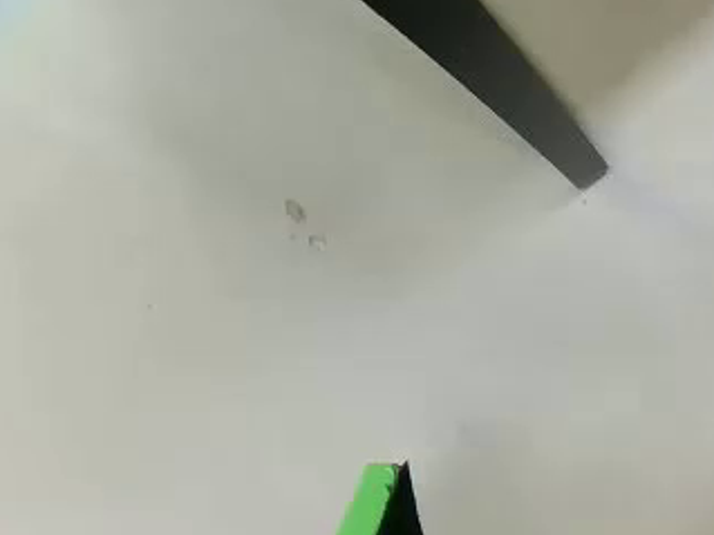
**Question:** Between the surface at <654, 493> and the surface at <32, 97>, which is further from where the shot was taken?
**Answer:** The surface at <32, 97>

**Question:** Work out how far the surface at <589, 321> is from the surface at <701, 115>. Give it in m.
**Answer:** 0.073 m

**Question:** Quick one: depth of the surface at <417, 207>, in m?
**Answer:** 0.234 m

**Question:** At what distance from the camera does the surface at <701, 115> appear, in m?
**Answer:** 0.229 m

**Question:** Tell me the distance between the camera and the surface at <348, 421>. Give it in m.
**Answer:** 0.227 m

**Question:** Please report the distance between the lens and the surface at <589, 321>. Give it in m.
**Answer:** 0.225 m

**Question:** camera to the surface at <415, 388> distance pls
Give it in m.
**Answer:** 0.227 m

**Question:** What distance separates the surface at <415, 388> from the surface at <32, 97>, in m?
**Answer:** 0.155 m

